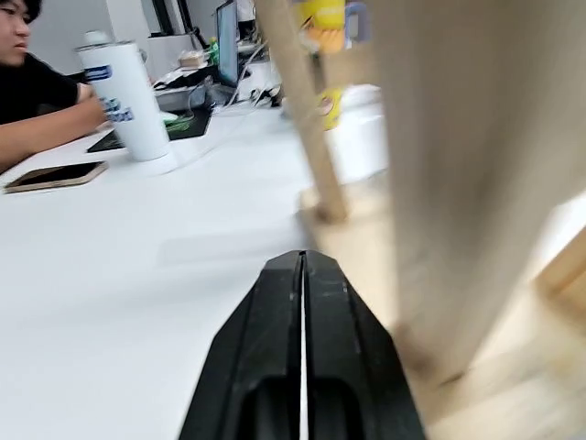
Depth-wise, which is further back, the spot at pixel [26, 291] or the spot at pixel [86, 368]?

The spot at pixel [26, 291] is further away.

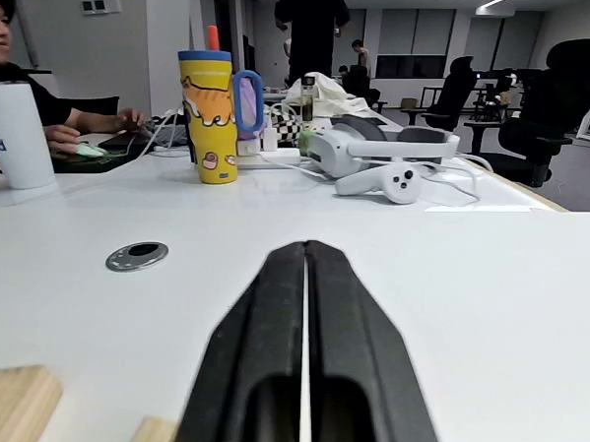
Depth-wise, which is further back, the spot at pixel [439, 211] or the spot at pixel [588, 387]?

The spot at pixel [439, 211] is further away.

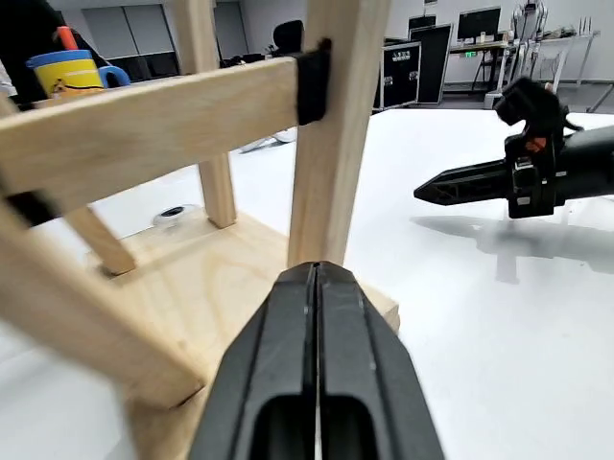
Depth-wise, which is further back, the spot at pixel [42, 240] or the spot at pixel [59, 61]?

The spot at pixel [59, 61] is further away.

